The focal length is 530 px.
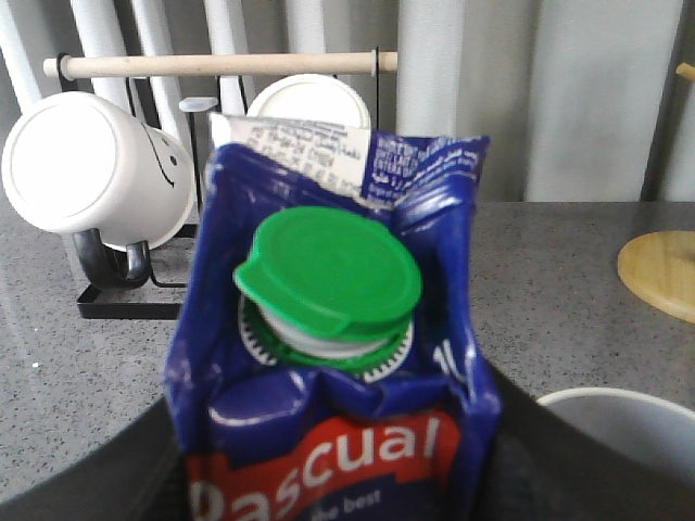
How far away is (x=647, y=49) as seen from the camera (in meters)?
0.46

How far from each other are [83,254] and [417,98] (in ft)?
1.08

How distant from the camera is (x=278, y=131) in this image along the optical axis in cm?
9.8

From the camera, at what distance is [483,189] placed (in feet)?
1.90

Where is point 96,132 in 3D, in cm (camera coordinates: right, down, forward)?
(-14.5, -6.0, 30.8)

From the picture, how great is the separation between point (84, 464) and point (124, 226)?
0.28 meters

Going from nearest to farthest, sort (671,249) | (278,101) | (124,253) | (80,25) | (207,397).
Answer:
(207,397) < (278,101) < (124,253) < (671,249) < (80,25)

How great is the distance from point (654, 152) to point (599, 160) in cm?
4.8

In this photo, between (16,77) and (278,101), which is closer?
(278,101)

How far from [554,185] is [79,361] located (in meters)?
0.45

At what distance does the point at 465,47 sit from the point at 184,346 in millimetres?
456

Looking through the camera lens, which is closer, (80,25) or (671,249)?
(671,249)

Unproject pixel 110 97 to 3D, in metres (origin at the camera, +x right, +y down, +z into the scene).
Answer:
(-0.232, -0.136, 0.525)

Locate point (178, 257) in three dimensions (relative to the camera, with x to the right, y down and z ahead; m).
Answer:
(-0.146, 0.018, 0.461)

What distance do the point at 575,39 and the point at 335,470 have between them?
48.8 centimetres

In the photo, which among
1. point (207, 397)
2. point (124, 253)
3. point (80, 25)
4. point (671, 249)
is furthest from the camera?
point (80, 25)

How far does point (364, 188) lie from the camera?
0.329ft

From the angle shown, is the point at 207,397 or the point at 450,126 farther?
the point at 450,126

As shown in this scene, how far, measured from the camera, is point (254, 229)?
9.2 centimetres

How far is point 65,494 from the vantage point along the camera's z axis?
0.207 ft

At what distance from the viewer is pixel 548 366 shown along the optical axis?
343 millimetres

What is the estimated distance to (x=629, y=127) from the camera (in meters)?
0.49

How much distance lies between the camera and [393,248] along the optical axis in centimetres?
9.1
